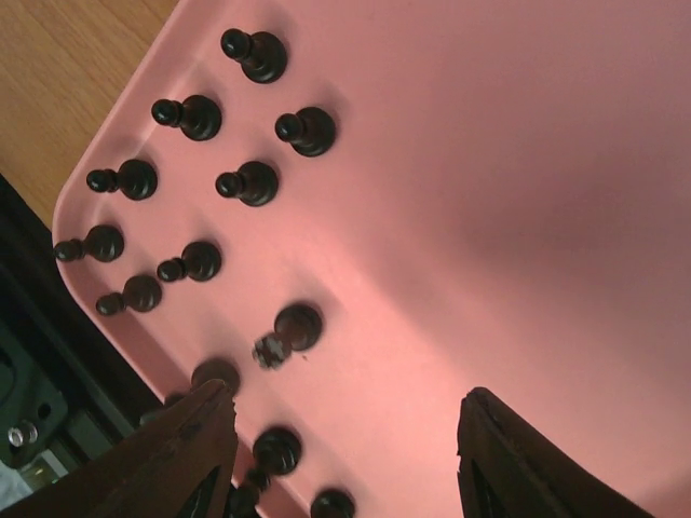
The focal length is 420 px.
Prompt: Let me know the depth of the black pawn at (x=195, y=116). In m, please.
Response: That's 0.143 meters.

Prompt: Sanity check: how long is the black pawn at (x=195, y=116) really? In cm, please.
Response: 2.2 centimeters.

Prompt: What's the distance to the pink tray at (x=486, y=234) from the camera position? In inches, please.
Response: Depth: 5.1 inches.

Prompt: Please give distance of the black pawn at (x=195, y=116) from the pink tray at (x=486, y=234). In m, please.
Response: Straight line: 0.104 meters.

